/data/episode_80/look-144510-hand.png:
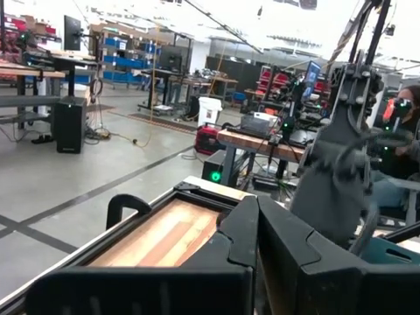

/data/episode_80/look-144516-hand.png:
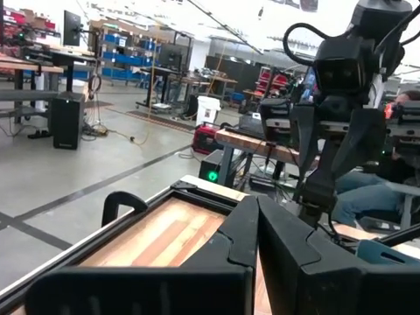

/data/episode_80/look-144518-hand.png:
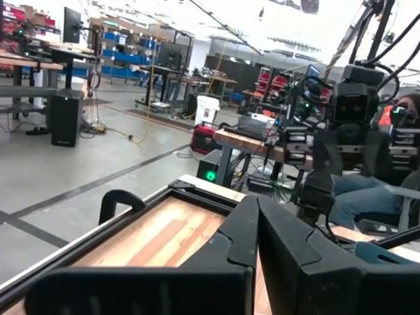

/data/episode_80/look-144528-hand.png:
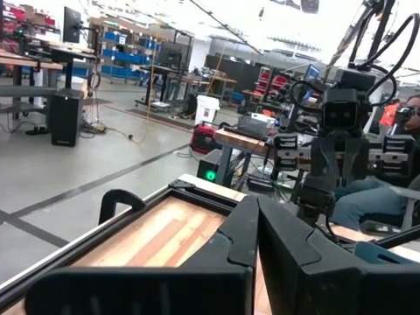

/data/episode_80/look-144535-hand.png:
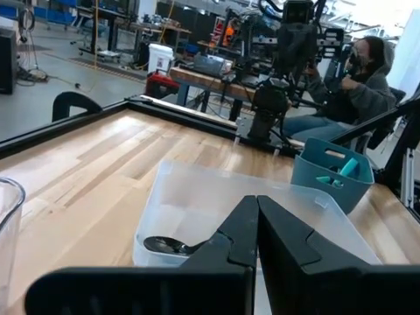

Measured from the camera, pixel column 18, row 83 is 11 feet away.
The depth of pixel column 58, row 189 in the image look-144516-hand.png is 8 feet.
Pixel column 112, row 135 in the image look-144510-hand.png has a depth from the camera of 14 feet.
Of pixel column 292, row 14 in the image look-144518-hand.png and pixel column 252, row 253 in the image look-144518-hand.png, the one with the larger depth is pixel column 292, row 14 in the image look-144518-hand.png.
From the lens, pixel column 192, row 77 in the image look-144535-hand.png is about 6 feet away.
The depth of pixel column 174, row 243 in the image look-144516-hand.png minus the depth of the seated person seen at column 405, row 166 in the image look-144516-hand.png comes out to -4 feet.
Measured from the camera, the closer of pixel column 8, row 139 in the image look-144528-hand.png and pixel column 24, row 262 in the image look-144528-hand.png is pixel column 24, row 262 in the image look-144528-hand.png.
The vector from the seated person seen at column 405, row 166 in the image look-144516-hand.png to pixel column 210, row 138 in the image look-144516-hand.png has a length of 8 feet.
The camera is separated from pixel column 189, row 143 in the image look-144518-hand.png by 15 feet.
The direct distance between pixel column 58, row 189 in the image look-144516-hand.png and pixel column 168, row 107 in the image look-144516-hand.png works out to 11 feet.
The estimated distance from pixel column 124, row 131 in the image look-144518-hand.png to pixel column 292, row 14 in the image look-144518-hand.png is 11 feet.
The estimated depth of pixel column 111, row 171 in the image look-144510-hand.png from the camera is 10 feet.
